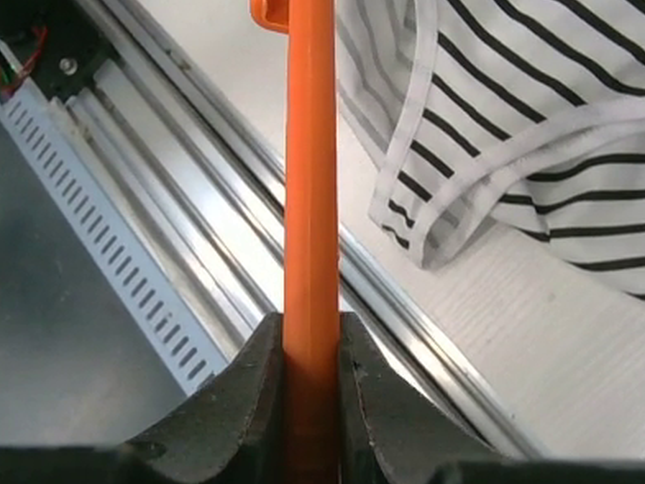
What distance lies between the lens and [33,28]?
0.526 m

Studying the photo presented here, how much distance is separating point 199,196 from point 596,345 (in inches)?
10.78

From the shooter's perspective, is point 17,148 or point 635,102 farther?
point 17,148

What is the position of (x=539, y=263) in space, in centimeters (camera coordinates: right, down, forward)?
(12.0, 1.2, 35.5)

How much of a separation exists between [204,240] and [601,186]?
257 mm

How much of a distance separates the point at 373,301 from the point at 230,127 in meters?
0.163

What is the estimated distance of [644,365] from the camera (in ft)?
1.076

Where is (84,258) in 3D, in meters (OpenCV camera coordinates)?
(-0.180, 0.012, 0.488)

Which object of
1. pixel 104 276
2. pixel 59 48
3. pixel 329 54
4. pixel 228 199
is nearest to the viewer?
pixel 329 54

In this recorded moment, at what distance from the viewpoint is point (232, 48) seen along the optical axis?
461 millimetres

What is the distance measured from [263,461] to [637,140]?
32.3 centimetres

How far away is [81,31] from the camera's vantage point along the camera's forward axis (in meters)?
0.511

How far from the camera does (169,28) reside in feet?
1.599

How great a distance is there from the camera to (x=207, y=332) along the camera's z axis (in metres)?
0.435

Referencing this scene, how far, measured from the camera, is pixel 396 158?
36.3cm

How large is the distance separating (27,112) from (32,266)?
0.429 ft

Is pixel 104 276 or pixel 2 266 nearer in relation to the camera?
pixel 104 276

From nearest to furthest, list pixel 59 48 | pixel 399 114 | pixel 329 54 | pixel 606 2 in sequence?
pixel 329 54 < pixel 606 2 < pixel 399 114 < pixel 59 48

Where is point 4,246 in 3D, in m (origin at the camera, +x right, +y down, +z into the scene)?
(-0.260, 0.004, 0.525)

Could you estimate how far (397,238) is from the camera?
1.251ft

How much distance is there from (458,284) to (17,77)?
41.0 centimetres

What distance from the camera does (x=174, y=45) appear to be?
483 millimetres

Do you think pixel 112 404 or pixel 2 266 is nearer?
pixel 112 404
